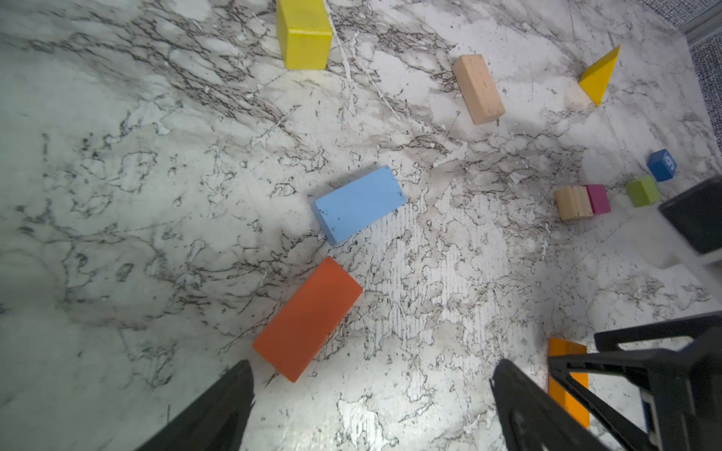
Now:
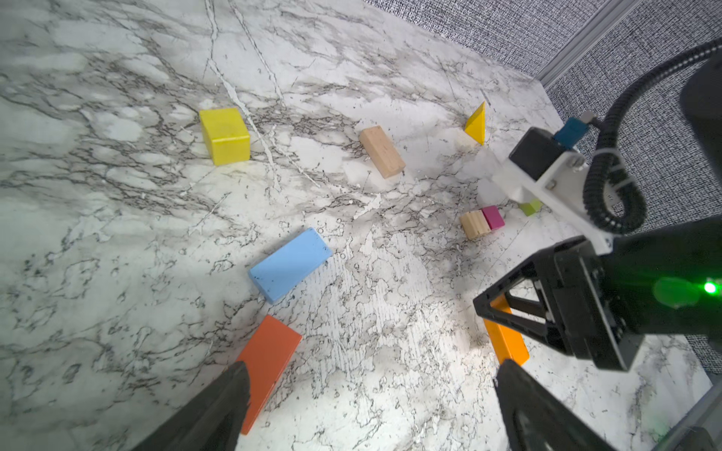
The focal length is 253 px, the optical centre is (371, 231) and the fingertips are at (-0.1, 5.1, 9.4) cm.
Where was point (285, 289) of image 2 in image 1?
[349, 231]
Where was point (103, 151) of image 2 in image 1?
[168, 27]
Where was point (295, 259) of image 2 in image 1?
[365, 199]
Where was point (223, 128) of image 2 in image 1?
[304, 16]
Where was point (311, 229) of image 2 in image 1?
[387, 168]
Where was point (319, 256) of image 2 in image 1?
[391, 202]
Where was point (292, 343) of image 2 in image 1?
[351, 294]
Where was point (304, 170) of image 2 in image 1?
[385, 95]
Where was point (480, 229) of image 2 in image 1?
[580, 210]
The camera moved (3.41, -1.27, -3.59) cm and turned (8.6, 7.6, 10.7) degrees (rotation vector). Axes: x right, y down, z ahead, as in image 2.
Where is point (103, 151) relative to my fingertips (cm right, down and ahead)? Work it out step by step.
In image 1: (168, 27)
Lens distortion: small, but non-square pixels can throw off triangulation
Depth by eye: about 18.9 cm
Right of the camera: about -20.1 cm
Down from the camera: about -5.6 cm
Offset = (right, down, depth) - fingertips = (-20.1, -5.6, 18.9) - (-0.1, 5.1, 9.4) = (-20.0, -10.7, 9.5) cm
Between the fingers? no
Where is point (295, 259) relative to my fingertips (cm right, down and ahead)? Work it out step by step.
In image 1: (365, 199)
Lens distortion: small
Corrected for the turn = (365, 199) rotated by (-8.6, -7.6, -10.7) degrees = (329, 242)
Disparity in x = 329 - 295 = 34 px
Pixels from centre = 329 - 371 = -42 px
Depth = (focal length * move right - pixels from centre * move ahead) / disparity = (253 * 3.41 - (-42) * (-3.59)) / 34 = (862.73 - 150.78) / 34 = 711.95 / 34 = 20.9 cm
Right of the camera = (x - centre x) * depth / focal length = (295 - 371) * 20.9 / 253 = -6.3 cm
Down from the camera = (y - centre y) * depth / focal length = (259 - 231) * 20.9 / 253 = 2.3 cm
Offset = (right, down, depth) - fingertips = (-6.3, 2.3, 20.9) - (-0.1, 5.1, 9.4) = (-6.2, -2.8, 11.5) cm
Between the fingers? no
